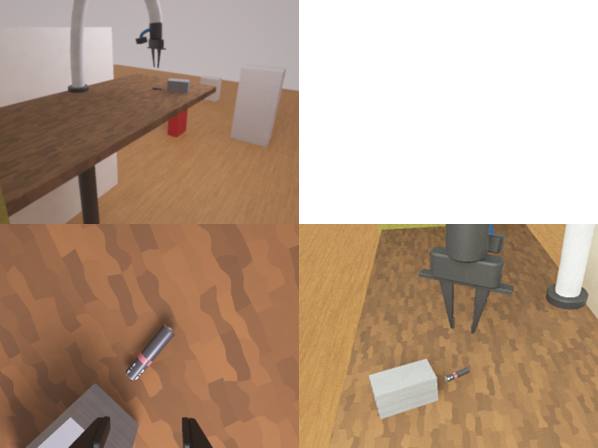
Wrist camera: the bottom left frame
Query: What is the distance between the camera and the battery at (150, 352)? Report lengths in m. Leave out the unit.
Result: 0.203
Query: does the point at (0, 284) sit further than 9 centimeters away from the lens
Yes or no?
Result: yes
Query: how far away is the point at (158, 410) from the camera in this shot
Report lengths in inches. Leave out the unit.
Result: 8.9
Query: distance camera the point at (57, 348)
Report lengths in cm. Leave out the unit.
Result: 22.1
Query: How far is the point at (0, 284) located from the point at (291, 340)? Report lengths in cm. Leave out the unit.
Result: 20.6
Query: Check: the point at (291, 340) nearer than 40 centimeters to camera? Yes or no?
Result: yes
